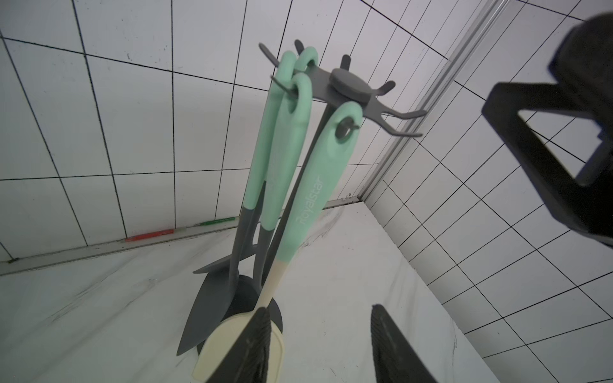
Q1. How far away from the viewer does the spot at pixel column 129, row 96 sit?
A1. Roughly 281 millimeters.

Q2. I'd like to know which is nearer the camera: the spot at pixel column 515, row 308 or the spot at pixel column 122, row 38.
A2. The spot at pixel column 122, row 38.

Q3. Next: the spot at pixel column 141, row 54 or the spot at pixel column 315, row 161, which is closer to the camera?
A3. The spot at pixel column 315, row 161.

